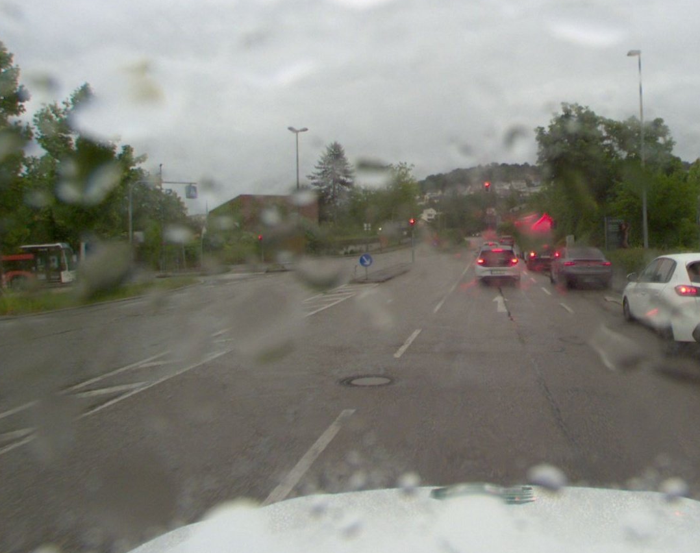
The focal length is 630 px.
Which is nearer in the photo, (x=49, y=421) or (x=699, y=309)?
(x=49, y=421)

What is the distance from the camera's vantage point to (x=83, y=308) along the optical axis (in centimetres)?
2066

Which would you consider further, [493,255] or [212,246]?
[212,246]

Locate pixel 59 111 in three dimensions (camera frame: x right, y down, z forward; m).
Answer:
(-10.92, -6.43, 27.09)

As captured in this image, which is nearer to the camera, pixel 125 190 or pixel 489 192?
pixel 125 190

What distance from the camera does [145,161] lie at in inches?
1074

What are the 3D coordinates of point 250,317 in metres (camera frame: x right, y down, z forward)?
(-2.08, 0.89, 15.18)

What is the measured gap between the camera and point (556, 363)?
792 cm

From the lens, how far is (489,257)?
75.8 ft

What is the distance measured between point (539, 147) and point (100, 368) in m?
34.2

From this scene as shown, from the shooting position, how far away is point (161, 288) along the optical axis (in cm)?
2763

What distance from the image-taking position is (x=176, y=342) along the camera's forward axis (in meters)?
11.7

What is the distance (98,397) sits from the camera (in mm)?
7520

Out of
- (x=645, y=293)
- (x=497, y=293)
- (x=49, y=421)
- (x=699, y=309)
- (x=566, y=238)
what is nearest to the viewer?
(x=49, y=421)

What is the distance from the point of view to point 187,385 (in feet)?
25.9

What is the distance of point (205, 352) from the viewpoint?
10.5 meters

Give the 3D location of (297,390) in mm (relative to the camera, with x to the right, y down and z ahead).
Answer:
(-488, 1218, 7195)

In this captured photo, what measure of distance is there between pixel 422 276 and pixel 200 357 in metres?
22.1

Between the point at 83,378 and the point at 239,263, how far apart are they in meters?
60.9

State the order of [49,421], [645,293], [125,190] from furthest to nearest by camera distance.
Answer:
[125,190] → [645,293] → [49,421]

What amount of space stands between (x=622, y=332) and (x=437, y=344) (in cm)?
329

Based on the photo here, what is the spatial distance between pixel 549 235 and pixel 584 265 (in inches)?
1932

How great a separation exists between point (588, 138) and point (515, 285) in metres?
18.3
